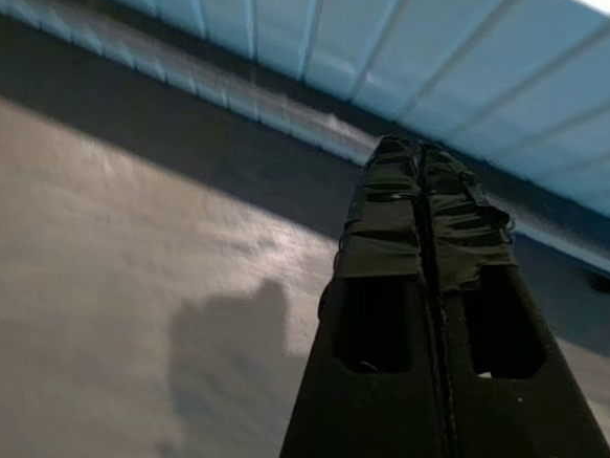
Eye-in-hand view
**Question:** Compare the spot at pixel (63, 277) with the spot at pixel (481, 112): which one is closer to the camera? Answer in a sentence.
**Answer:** Comparing the spot at pixel (63, 277) and the spot at pixel (481, 112), the smaller distance from the camera belongs to the spot at pixel (481, 112).

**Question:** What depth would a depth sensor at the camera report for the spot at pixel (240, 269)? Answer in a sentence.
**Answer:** Looking through the camera, the spot at pixel (240, 269) is about 53.9 cm away.

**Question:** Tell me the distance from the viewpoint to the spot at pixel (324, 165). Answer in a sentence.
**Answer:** From the lens, the spot at pixel (324, 165) is about 54.6 cm away.

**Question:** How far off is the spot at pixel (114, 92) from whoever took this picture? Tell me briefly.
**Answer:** The depth of the spot at pixel (114, 92) is 54.6 cm.

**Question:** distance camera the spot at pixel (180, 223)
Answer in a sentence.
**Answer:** As far as I can tell, the spot at pixel (180, 223) is 53.9 cm from the camera.

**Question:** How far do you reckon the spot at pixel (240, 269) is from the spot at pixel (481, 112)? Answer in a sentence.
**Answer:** The estimated distance from the spot at pixel (481, 112) to the spot at pixel (240, 269) is 34.2 cm.

